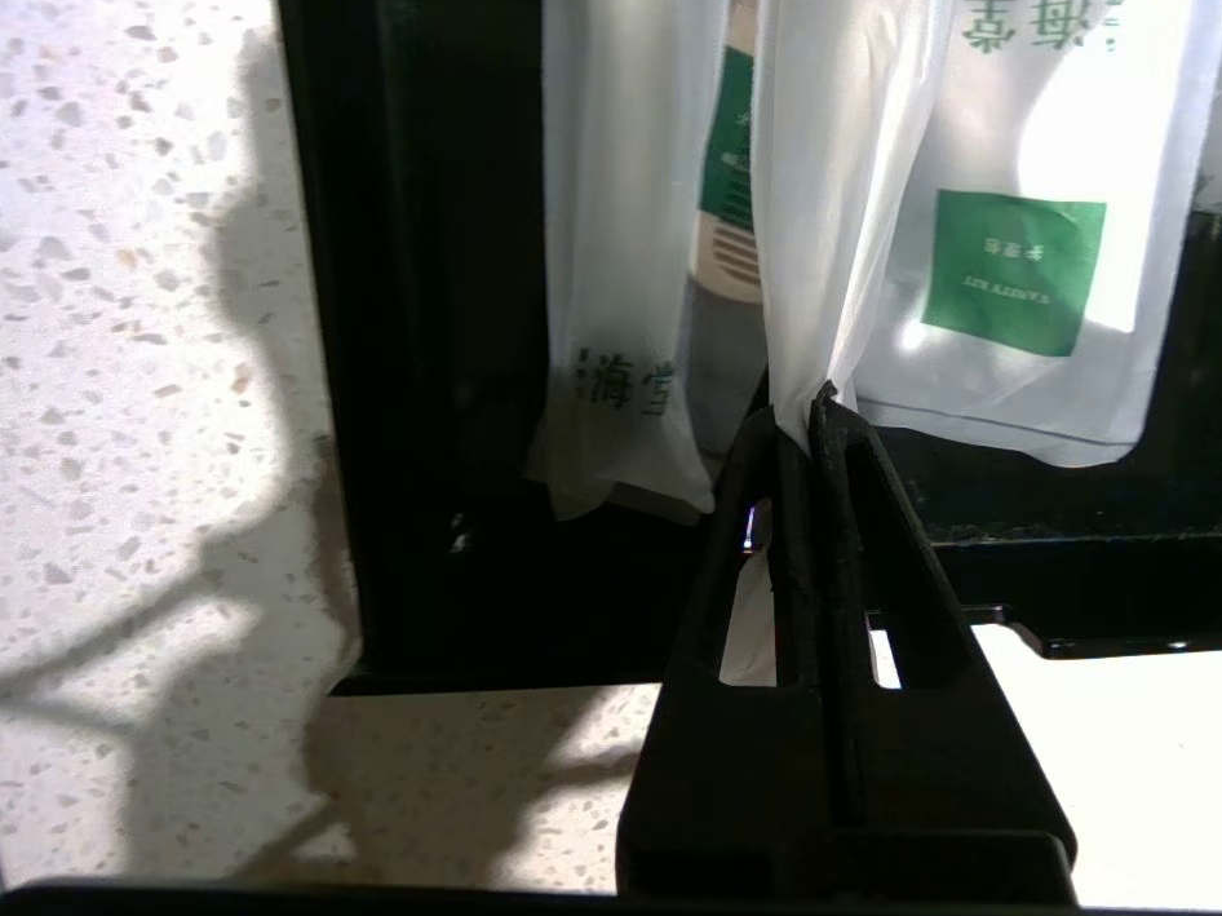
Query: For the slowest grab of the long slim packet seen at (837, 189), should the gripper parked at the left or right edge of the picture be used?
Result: left
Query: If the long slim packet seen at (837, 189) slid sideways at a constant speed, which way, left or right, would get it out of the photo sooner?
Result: right
